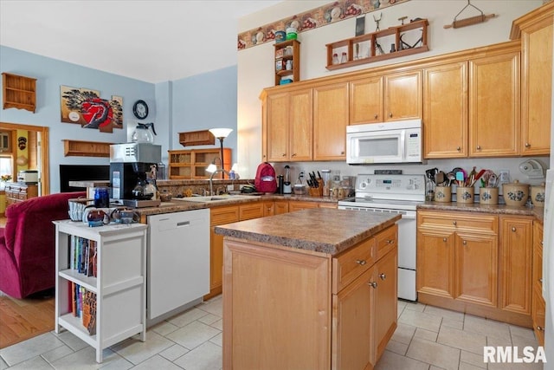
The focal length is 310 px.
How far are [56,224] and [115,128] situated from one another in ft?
18.5

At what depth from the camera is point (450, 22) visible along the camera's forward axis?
3111 millimetres

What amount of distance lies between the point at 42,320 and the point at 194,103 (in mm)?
5607

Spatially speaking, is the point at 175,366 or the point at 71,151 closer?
the point at 175,366

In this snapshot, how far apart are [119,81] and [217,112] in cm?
249

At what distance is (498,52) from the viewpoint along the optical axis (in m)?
2.65

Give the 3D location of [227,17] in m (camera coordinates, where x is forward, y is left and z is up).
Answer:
(4.55, 0.72, 2.43)

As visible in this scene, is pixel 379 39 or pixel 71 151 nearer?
pixel 379 39

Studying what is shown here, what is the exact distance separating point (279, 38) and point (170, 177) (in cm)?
462

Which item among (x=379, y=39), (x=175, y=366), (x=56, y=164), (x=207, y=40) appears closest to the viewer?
(x=175, y=366)

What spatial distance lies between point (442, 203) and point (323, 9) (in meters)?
2.74

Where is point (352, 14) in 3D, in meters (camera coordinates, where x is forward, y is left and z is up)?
(3.71, -0.90, 2.02)

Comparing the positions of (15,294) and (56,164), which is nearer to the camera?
(15,294)

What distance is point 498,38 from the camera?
2.89 m

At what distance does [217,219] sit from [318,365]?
5.89 feet

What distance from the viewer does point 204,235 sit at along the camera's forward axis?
270 centimetres

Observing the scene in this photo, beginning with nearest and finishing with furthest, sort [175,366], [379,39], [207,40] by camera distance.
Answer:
[175,366] → [379,39] → [207,40]

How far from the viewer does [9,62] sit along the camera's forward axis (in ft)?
18.4

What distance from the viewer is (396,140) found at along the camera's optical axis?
309 centimetres

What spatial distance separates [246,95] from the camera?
458 cm

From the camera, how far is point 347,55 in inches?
146

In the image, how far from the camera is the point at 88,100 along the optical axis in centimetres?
665

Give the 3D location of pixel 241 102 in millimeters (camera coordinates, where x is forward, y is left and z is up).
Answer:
(4648, 534, 1222)
